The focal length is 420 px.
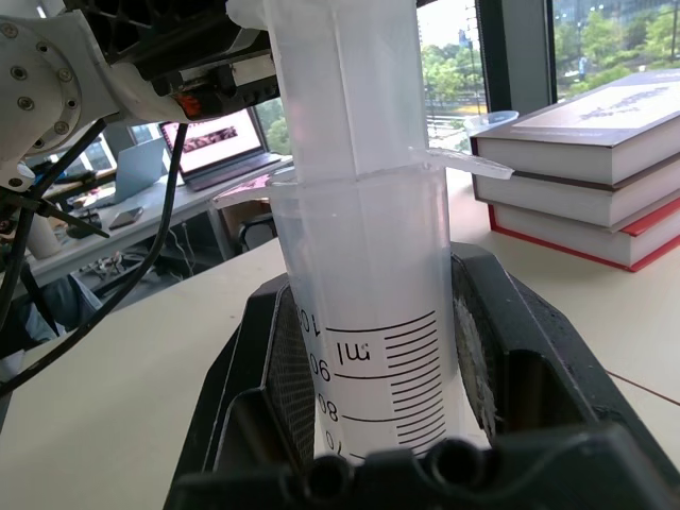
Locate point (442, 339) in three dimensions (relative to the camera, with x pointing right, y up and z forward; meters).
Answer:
(0.021, -0.016, 0.081)

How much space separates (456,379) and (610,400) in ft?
0.096

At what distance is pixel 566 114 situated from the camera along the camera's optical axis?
43.7 cm

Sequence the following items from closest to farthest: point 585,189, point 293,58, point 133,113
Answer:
point 293,58, point 133,113, point 585,189

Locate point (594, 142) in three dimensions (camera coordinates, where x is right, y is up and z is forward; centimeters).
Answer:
(20.7, 8.9, 33.2)

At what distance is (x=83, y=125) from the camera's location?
0.202m

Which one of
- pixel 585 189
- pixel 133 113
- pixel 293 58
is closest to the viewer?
pixel 293 58

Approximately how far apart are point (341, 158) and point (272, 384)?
3.8 centimetres

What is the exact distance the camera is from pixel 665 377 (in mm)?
257

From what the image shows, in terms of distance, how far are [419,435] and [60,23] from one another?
20.5 cm

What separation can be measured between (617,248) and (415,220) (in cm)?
36.7

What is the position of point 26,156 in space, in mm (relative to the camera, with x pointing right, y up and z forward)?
(-145, 46, 196)

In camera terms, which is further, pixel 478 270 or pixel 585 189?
pixel 585 189

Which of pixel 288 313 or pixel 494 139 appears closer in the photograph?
pixel 288 313

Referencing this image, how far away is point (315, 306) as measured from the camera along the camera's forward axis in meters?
0.079

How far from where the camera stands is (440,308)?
0.261ft

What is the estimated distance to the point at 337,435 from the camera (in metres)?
0.088

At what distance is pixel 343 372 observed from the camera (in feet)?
0.266

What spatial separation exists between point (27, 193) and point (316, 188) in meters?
0.211

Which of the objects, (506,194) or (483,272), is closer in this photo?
(483,272)

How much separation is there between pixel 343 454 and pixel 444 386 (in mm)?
26

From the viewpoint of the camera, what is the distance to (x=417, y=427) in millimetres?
82

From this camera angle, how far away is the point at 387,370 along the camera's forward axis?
3.11 inches
